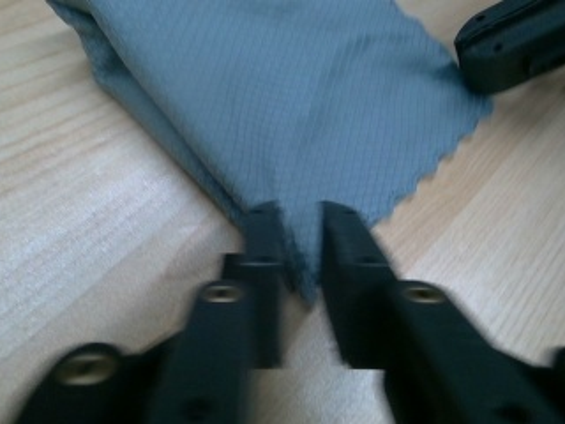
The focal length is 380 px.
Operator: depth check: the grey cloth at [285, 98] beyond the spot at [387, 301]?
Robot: Yes.
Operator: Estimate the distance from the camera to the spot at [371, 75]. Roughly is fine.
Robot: 6 inches.
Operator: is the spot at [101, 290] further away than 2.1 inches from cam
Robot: Yes.
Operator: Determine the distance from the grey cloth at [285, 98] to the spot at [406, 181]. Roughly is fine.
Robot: 2 inches.
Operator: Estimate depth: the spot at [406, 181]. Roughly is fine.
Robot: 5 inches.
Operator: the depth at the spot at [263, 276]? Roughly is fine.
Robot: 3 inches.
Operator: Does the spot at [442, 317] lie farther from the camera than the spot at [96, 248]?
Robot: No.
